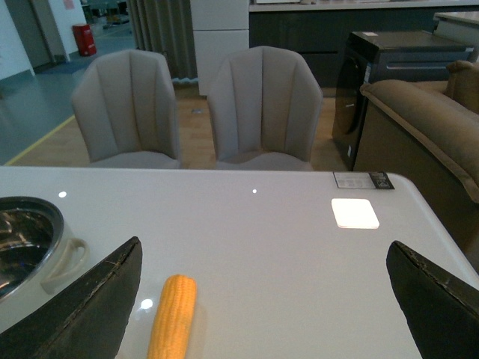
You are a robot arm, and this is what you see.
Q: Which side of the yellow corn cob is its near side to the gripper, left or right, as the camera sees it?
A: right
Q: Is the pot at (55, 261) neither right of the centre nor in the exact middle of the photo?
A: yes
Q: If a wipe transition reveals the image starting from the right edge, is the gripper revealed before or after the yellow corn cob?
A: before
